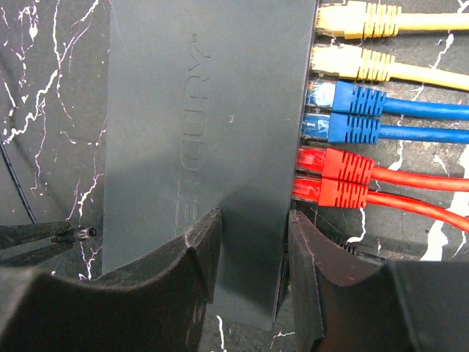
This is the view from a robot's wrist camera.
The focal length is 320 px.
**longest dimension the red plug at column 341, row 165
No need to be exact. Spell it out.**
Three centimetres

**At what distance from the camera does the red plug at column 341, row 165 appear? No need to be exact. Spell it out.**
Fourteen centimetres

